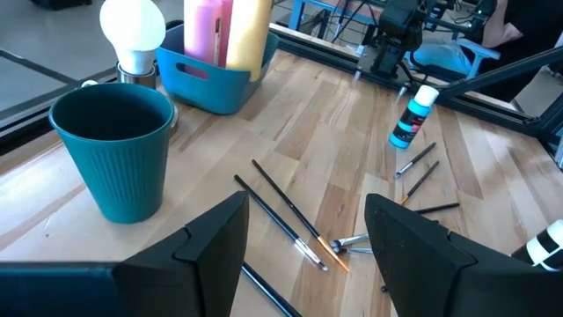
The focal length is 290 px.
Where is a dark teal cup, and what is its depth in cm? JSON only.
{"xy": [110, 118], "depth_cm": 24.7}
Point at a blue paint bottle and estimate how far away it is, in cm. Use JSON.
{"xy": [419, 108], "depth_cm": 42.0}
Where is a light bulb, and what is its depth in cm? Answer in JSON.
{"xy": [132, 18], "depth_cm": 26.6}
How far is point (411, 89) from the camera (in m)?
0.643
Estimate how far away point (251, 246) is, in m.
0.270
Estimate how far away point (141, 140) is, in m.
0.198
